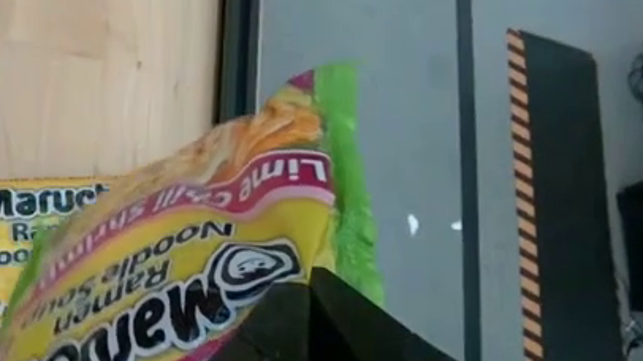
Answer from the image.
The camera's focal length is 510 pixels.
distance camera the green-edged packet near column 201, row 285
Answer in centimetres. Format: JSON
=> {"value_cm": 11.0}
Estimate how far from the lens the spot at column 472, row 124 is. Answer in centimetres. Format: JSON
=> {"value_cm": 170.5}
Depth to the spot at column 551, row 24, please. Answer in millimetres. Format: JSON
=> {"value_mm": 2017}
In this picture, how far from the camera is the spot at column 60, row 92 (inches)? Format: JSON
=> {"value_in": 9.9}
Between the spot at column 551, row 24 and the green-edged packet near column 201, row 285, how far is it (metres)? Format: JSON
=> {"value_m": 2.172}
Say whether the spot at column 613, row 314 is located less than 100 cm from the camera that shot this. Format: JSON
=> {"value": false}
